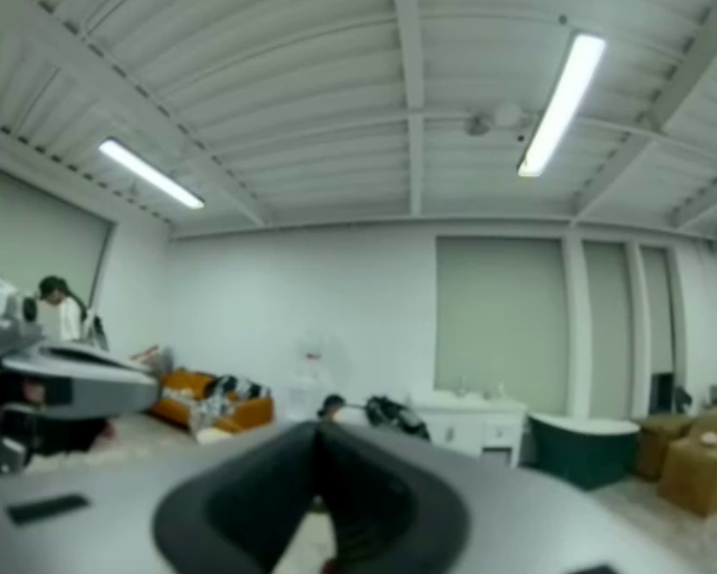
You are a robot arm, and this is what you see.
[INFO] depth to the spot at (230,137): 1.96 metres
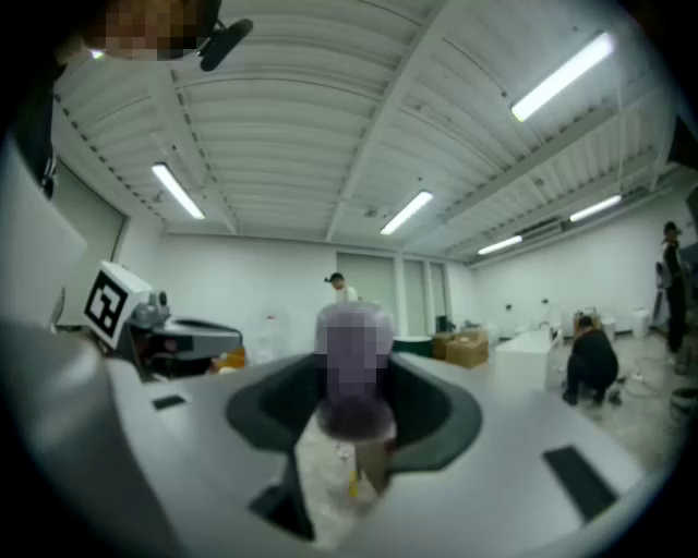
[INFO] depth to the spot at (377,262): 4.15 metres
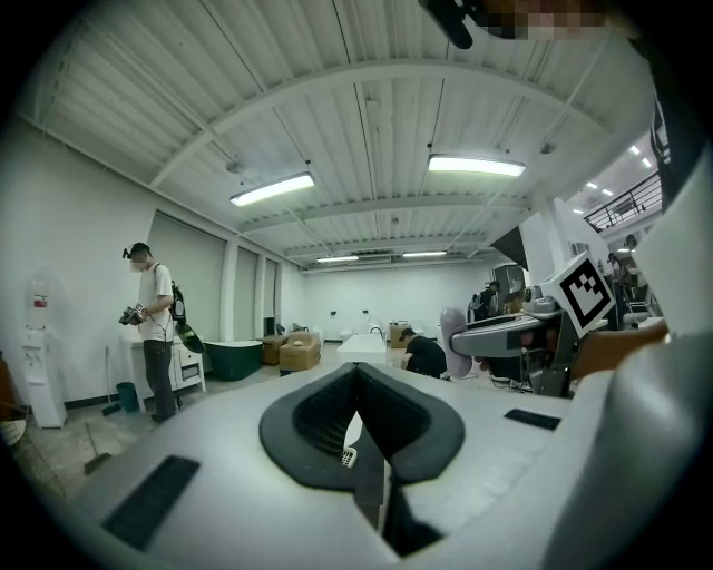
[INFO] depth to the spot at (331,315): 5.50 metres
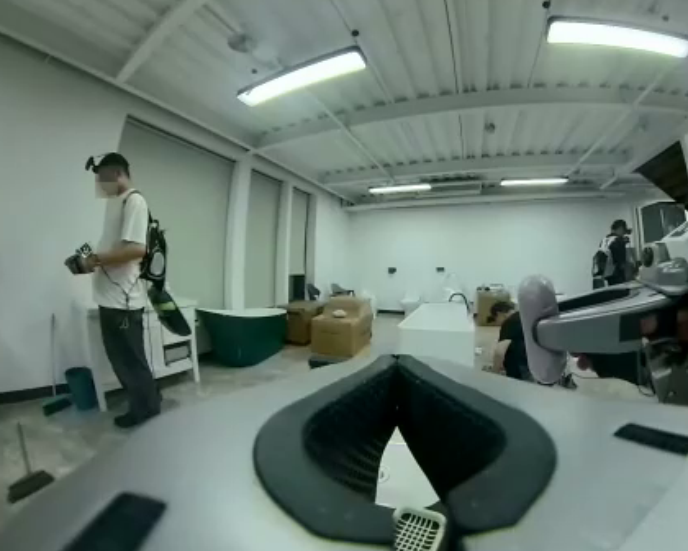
[INFO] depth to the spot at (325,123): 2.65 metres
